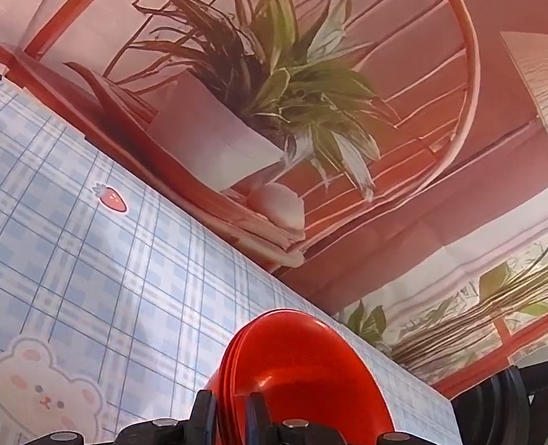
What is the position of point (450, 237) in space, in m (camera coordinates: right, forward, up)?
(0.240, 0.598, -0.014)

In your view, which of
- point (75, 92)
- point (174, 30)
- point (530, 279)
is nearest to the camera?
point (174, 30)

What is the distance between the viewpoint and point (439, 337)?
735 mm

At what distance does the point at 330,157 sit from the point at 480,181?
0.196 metres

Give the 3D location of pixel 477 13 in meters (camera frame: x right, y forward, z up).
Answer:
(0.204, 0.397, 0.212)

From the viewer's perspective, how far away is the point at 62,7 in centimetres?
37.8

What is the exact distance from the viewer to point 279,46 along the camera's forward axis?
0.420 meters

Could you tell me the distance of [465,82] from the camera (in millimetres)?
448

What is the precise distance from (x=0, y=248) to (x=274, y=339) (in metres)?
0.165

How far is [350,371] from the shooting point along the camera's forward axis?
225 mm

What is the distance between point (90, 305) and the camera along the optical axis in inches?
10.39

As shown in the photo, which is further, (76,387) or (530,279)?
(530,279)

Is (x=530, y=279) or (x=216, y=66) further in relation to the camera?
(x=530, y=279)

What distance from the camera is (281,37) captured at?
415mm

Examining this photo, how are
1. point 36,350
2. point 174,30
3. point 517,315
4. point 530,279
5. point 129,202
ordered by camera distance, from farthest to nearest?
point 517,315 → point 530,279 → point 174,30 → point 129,202 → point 36,350

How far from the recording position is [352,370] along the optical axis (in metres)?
0.225

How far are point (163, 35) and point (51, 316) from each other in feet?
0.945

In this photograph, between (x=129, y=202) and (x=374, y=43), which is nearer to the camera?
(x=129, y=202)

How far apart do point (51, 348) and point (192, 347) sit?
11.0 centimetres

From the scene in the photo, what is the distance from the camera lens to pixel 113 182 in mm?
359

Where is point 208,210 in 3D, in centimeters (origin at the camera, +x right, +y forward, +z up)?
(-7.6, 53.7, 1.4)

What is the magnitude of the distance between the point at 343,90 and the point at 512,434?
31.06 inches

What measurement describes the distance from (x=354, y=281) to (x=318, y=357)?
0.441 metres
